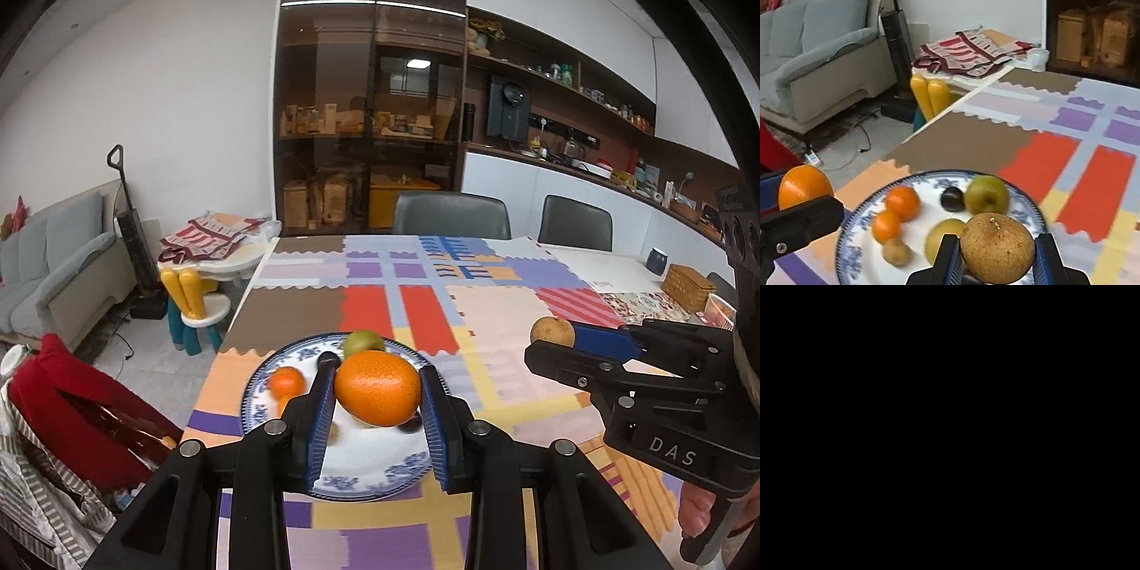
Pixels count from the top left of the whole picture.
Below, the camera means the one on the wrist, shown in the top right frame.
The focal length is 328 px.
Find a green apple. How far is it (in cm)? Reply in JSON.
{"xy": [987, 194], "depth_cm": 32.7}
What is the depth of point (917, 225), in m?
0.34
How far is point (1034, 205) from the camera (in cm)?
35.1
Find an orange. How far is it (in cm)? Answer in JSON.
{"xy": [804, 186], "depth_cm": 14.1}
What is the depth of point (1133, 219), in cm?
34.2
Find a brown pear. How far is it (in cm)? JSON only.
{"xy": [998, 247], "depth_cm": 10.4}
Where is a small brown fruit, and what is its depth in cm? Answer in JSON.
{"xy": [897, 251], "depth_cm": 28.8}
